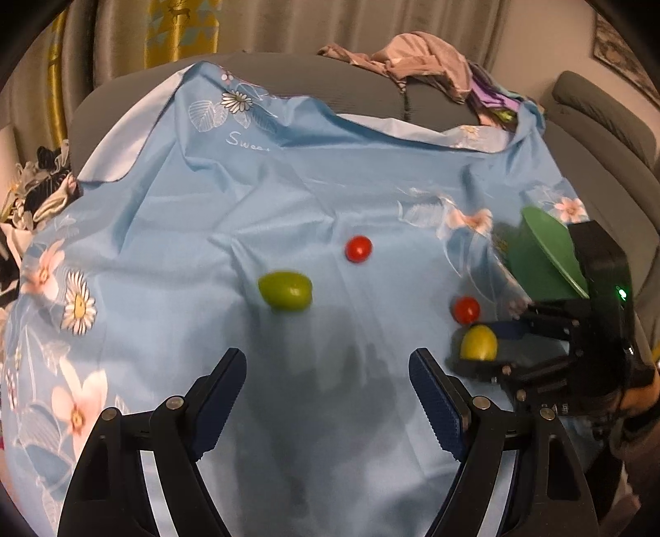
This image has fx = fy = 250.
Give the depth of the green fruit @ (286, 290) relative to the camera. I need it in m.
Estimated at 0.189m.
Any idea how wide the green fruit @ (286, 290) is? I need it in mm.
Probably around 41mm.
